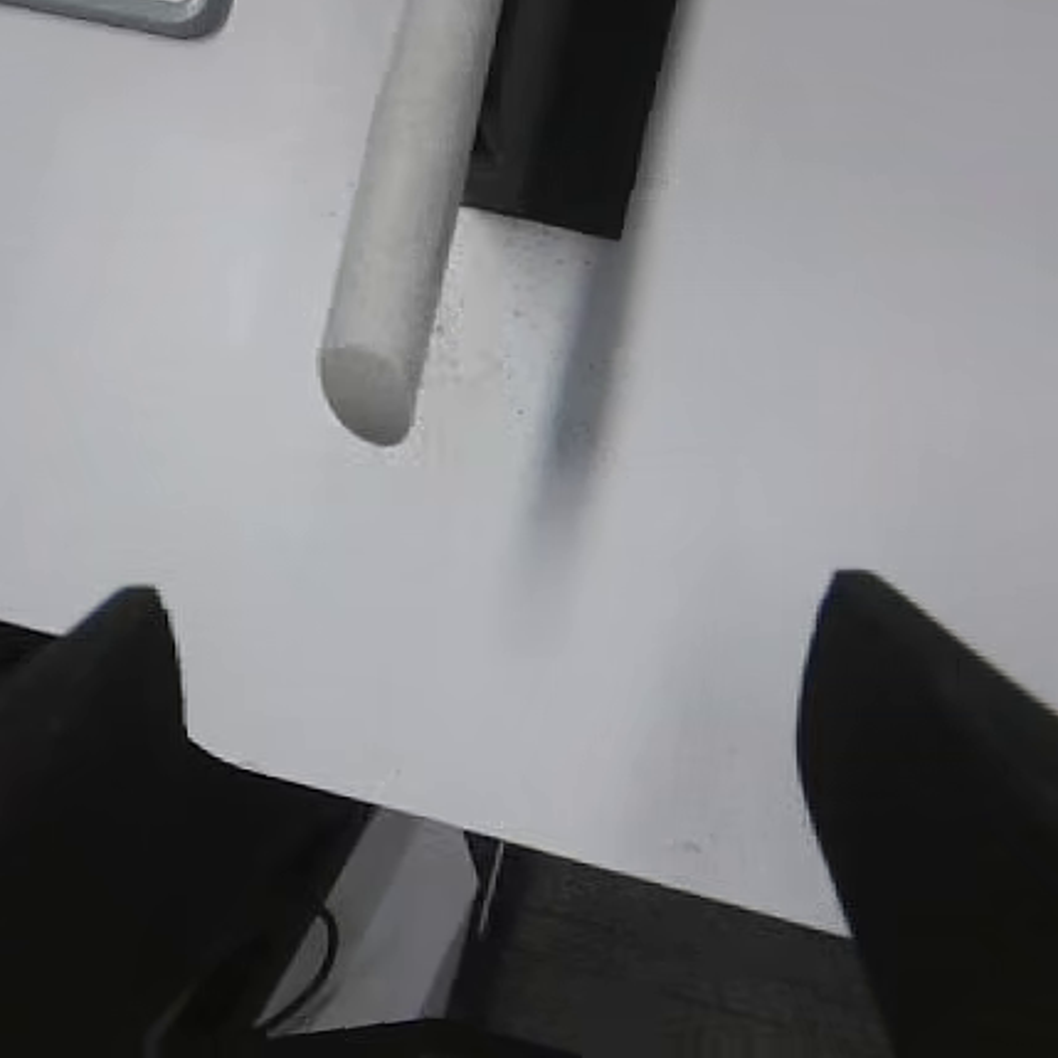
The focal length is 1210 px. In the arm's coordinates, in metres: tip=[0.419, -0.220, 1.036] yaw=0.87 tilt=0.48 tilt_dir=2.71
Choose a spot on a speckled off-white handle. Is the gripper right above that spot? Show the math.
Speckled off-white handle: at (422, 122)
Where the gripper would land: (593, 535)
Offset right in the picture: about -0.025 m
Offset up in the picture: about 0.086 m
Picture right, in the arm's axes = (cos(yaw), sin(yaw)) = (cos(0.87), sin(0.87)) = (0.645, 0.764)
Picture up, in the arm's axes = (-sin(yaw), cos(yaw)) = (-0.764, 0.645)
Move = offset right * picture right + offset up * picture up = -0.025 * (0.645, 0.764) + 0.086 * (-0.764, 0.645) = (-0.082, 0.036) m
Target = tip + move = (0.419, -0.220) + (-0.082, 0.036) = (0.337, -0.184) m
Length of the move = sqrt((-0.082)^2 + 0.036^2) = 0.090 m
Lined up (within 0.02 m)? 0.090 >= 0.02, so no
